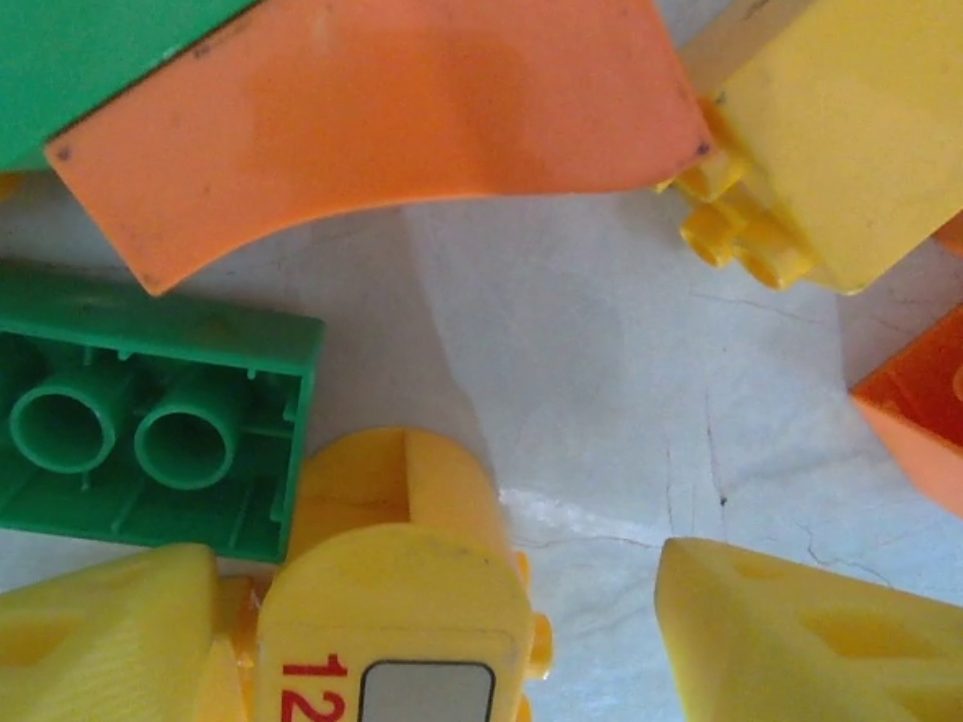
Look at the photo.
Which edge of the yellow lego at <826, 76>, left or right as the camera sees it, should a person grab to hold it at the end farthest from the gripper? right
If a level laser beam moves upward across the image from its bottom, which of the yellow lego at <826, 76> or the green lego at <189, 442> does it cross first? the green lego
Sweeping the gripper from the image's left edge toward its right edge, which object does it meet first, the yellow lego at <826, 76> or the green lego at <189, 442>? the green lego
